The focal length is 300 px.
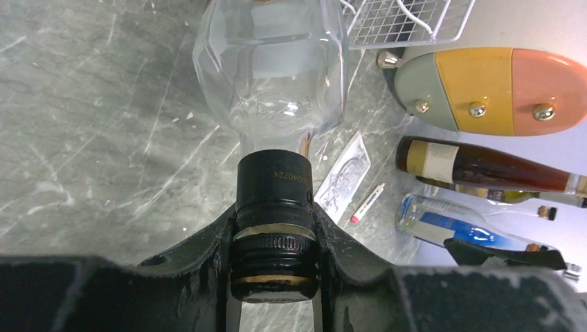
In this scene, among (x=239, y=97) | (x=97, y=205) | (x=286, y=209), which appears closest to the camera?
(x=286, y=209)

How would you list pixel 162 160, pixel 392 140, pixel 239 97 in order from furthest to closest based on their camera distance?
1. pixel 392 140
2. pixel 162 160
3. pixel 239 97

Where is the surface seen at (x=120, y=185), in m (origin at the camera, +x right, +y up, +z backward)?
(-0.129, -0.013, -0.223)

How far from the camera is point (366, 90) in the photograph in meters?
0.45

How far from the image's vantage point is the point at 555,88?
339mm

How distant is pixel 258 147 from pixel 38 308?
11.9 centimetres

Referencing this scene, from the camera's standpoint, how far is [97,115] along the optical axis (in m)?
0.20

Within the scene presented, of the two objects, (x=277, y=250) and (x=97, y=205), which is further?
(x=97, y=205)

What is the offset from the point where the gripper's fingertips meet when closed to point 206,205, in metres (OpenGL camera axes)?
(-0.075, -0.018, -0.133)

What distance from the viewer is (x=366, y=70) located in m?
0.44

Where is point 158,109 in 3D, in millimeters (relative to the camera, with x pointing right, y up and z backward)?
(-104, 45, -232)

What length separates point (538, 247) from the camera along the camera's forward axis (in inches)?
23.61

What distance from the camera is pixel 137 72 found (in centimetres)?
21.5

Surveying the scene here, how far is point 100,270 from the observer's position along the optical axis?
0.03 meters

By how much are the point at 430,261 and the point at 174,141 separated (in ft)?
2.78

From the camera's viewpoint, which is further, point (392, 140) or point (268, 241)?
point (392, 140)

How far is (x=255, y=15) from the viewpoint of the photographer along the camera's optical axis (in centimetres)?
15.8

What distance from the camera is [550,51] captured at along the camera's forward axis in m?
0.30

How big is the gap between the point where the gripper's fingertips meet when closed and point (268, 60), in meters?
0.07

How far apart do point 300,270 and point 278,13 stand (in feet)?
0.51

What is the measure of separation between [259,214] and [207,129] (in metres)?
0.17

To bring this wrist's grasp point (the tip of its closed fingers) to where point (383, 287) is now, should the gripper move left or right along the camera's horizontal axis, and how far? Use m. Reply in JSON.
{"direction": "right", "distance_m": 0.016}

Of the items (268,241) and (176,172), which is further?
(176,172)

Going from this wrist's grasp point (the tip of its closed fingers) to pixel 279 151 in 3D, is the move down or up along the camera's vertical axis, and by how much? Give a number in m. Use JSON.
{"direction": "up", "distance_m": 0.024}

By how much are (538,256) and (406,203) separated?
0.33 meters

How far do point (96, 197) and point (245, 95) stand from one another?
5.66 inches

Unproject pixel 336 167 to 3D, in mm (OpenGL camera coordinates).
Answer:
(63, 1, -430)
